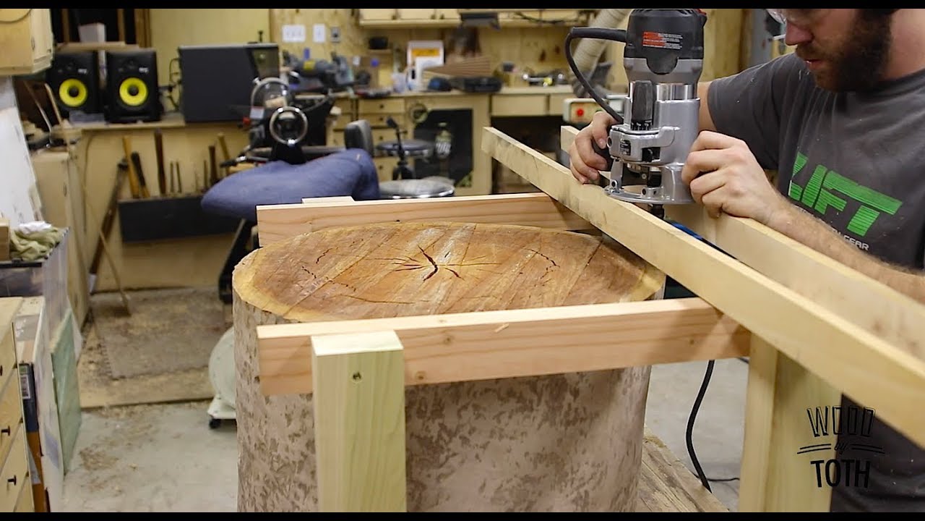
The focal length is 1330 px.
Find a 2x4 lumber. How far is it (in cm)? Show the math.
Position in the image: (516, 342)
Opposite edges: (261, 357), (746, 331)
Span in pixels = sqrt((746 - 261)**2 + (357 - 331)**2) = 486 px
True span ~ 65.0 cm
Depth = focal length * true span / span in pixels = 1330 * 65.0 / 486 = 177.9 cm
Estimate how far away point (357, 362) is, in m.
1.713
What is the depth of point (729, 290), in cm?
179.3
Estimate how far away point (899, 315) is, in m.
1.704
